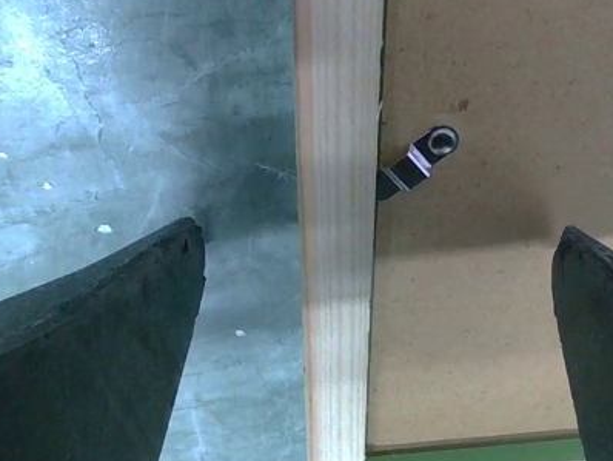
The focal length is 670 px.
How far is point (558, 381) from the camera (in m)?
0.182
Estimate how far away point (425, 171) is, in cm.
14.0
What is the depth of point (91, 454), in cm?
9.6
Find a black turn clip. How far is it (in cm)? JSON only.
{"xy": [399, 176], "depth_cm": 13.9}
